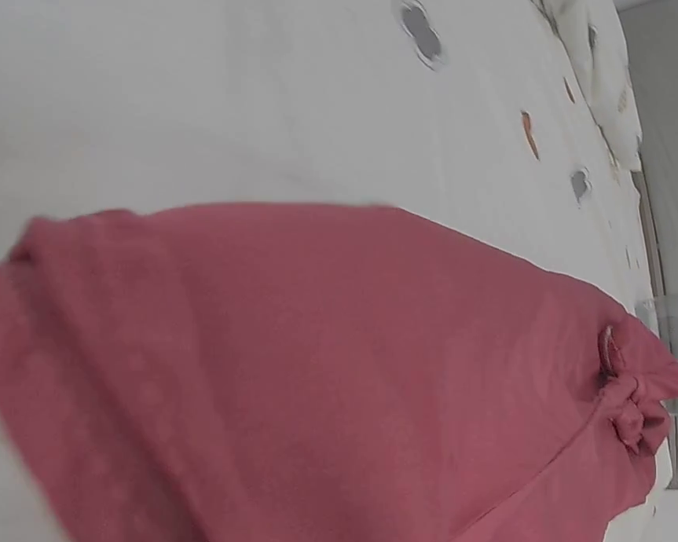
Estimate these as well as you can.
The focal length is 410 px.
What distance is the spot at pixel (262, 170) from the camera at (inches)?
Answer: I'd estimate 4.8in.
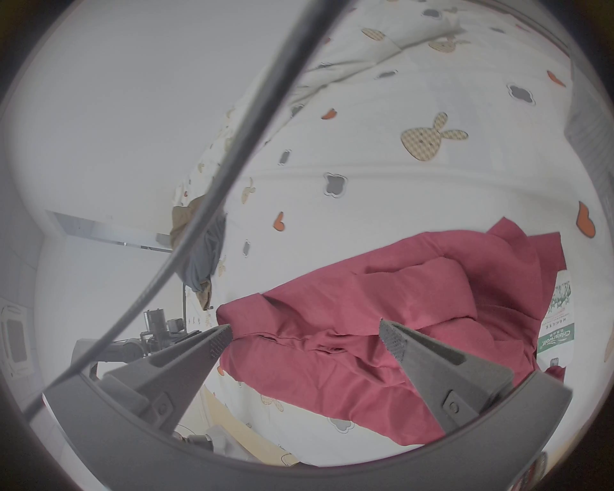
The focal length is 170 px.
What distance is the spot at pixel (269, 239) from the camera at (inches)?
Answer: I'd estimate 13.9in.
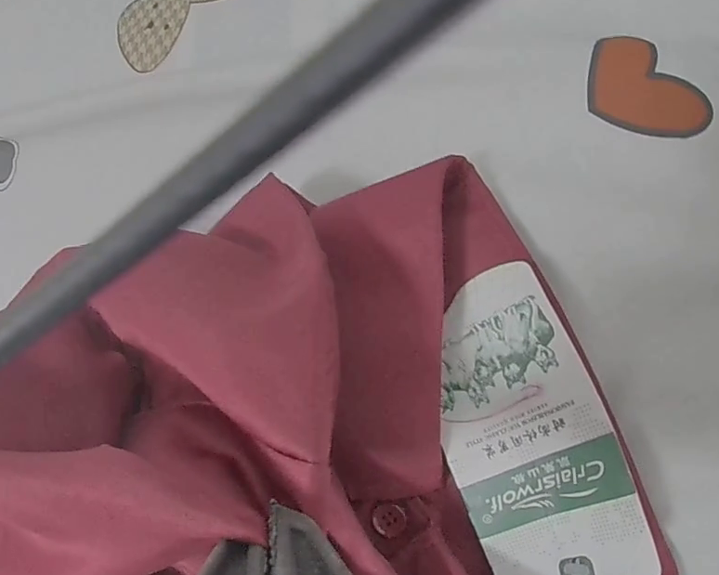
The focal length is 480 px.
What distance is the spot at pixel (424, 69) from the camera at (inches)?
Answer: I'd estimate 6.6in.
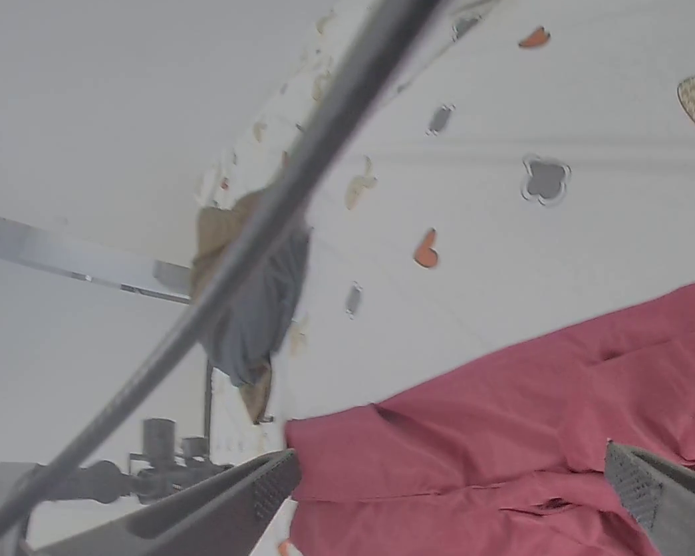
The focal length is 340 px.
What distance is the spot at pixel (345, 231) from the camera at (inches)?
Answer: I'd estimate 20.7in.
